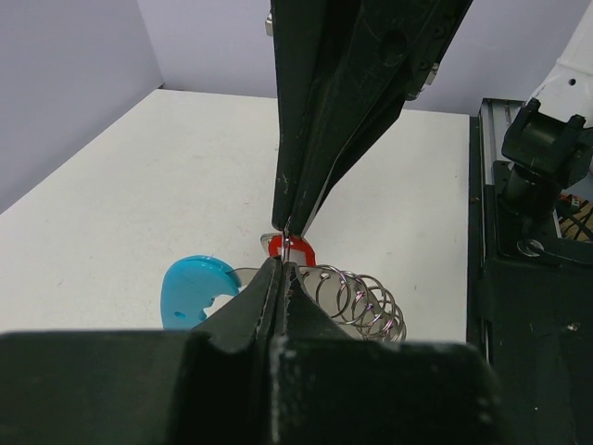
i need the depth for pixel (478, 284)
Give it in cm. 42.0 centimetres
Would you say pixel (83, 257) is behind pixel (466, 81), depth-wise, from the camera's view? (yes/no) No
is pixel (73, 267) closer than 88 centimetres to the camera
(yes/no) Yes
